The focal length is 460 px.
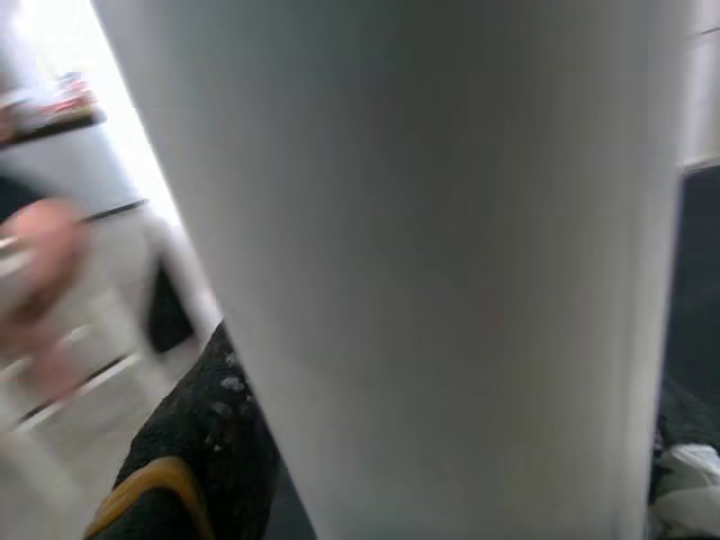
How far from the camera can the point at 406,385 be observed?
0.047 m

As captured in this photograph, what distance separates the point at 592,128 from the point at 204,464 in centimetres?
5.7

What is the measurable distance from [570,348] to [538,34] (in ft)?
0.097

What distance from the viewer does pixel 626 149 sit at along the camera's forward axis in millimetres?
41

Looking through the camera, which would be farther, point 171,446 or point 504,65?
point 171,446

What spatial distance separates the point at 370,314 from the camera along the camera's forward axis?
0.044m

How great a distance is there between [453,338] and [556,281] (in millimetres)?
11

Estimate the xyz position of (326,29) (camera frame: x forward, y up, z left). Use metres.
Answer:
(0.035, 0.018, 0.003)

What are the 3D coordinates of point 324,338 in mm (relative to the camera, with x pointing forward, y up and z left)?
(47, -8, 4)

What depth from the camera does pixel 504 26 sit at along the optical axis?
0.034 m

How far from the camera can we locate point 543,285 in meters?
0.042

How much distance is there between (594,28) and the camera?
0.036 metres

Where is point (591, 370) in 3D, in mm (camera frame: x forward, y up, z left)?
(48, -11, -24)

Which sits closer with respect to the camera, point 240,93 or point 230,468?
point 240,93

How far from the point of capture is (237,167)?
4.2 centimetres

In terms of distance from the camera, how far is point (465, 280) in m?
0.041

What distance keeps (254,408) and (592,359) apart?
0.043m

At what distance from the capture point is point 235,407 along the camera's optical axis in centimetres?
6.2

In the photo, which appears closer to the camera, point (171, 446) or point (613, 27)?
point (613, 27)
